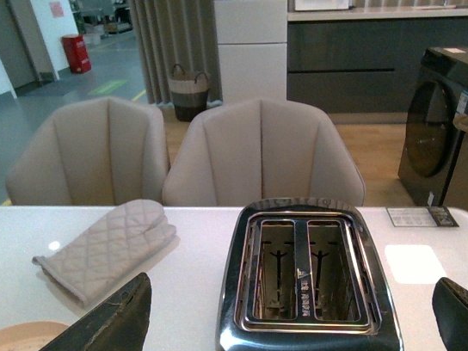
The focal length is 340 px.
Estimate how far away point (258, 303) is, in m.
0.324
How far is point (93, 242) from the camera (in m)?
0.629
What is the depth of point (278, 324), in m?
0.279
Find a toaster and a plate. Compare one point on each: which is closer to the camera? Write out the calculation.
Toaster: at (310, 341), depth ≈ 26.3 cm
Plate: at (11, 344), depth ≈ 46.8 cm
Comparison: 26.3 < 46.8
Closer: toaster
